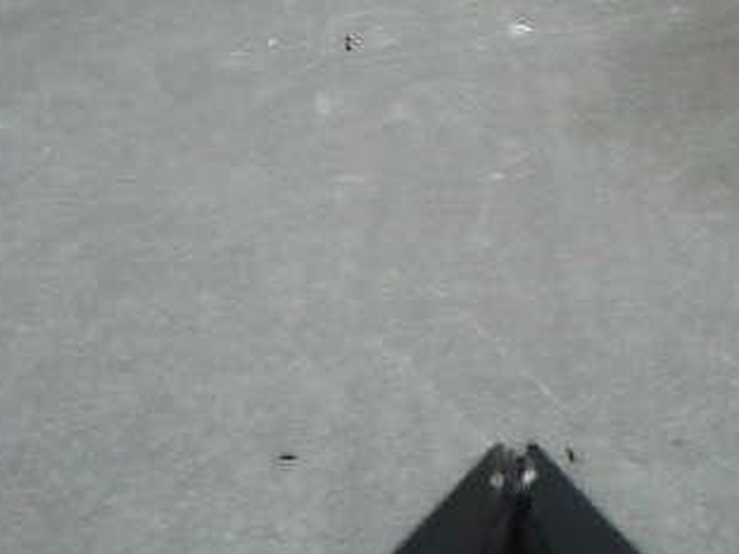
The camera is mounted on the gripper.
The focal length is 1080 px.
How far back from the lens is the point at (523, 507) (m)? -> It's roughly 0.112 meters from the lens.
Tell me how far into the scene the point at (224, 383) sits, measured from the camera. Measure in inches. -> Close to 11.9 inches.
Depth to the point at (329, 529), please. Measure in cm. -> Approximately 25.9 centimeters.
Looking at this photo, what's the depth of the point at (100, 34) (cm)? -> It's 48.8 centimeters away.
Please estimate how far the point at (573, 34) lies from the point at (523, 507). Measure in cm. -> Estimated: 38.5 centimeters.
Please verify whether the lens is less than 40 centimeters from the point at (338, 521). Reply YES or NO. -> YES
